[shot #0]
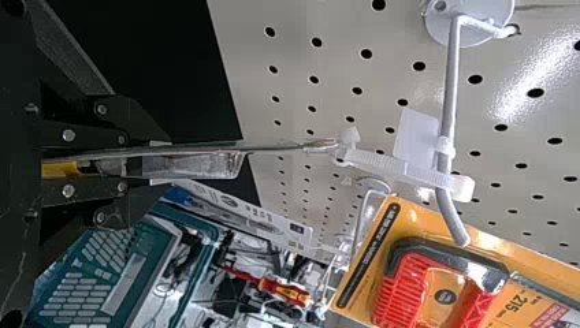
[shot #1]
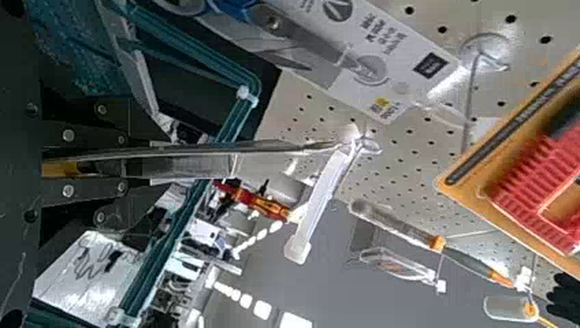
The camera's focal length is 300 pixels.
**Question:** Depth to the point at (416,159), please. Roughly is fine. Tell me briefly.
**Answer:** 382 mm.

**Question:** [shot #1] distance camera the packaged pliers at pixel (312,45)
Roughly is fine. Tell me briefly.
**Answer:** 186 mm from the camera.

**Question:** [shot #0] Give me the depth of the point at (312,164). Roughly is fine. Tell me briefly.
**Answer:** Roughly 286 mm from the viewpoint.

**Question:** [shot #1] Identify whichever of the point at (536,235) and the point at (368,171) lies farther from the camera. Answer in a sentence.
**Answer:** The more distant is the point at (368,171).

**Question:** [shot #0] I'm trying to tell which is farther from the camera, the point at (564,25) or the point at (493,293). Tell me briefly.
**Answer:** the point at (493,293)

